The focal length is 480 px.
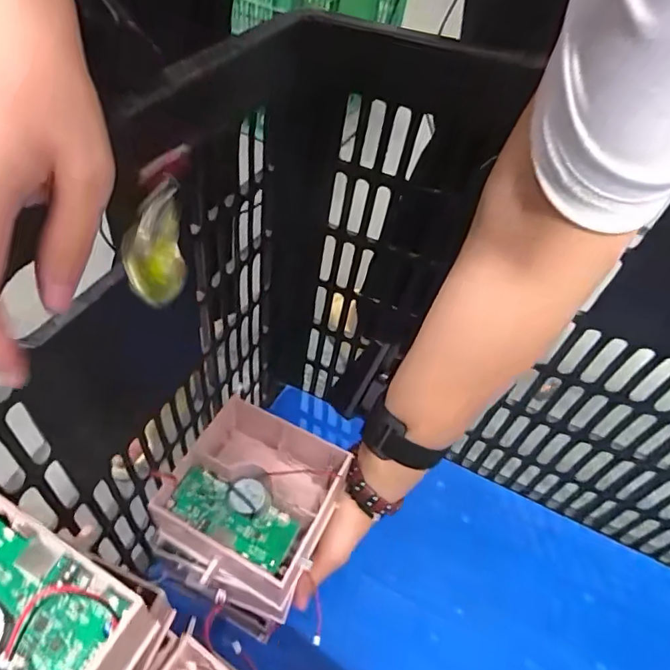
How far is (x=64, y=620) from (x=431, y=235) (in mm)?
350

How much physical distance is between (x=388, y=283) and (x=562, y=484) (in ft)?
0.934

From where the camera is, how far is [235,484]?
12.55 inches

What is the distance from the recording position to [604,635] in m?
0.469

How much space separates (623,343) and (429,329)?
0.587 ft

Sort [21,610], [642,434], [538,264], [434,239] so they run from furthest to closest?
1. [642,434]
2. [434,239]
3. [538,264]
4. [21,610]

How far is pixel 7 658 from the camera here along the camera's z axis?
0.152m

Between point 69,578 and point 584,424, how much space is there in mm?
439

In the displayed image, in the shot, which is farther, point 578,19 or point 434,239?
point 434,239

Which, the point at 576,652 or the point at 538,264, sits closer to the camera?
the point at 538,264

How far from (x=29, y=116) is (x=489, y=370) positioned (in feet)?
0.807

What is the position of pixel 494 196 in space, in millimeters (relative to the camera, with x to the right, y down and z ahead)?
(79, -71, 267)

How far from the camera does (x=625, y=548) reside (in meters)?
0.531

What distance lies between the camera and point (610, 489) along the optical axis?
0.509 m

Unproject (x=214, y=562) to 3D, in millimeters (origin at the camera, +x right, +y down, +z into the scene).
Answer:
(-81, 149, 300)

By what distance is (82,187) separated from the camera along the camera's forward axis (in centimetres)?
16.3

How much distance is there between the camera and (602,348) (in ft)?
1.365

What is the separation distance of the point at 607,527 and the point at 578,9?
504 mm

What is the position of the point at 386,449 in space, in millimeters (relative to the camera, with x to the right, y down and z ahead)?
(32, 80, 338)

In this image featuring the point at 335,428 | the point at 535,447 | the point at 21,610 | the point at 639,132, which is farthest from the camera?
the point at 335,428

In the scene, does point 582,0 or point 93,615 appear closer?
point 93,615

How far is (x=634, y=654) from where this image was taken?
18.02 inches

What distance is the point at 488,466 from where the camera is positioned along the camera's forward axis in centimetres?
55.3
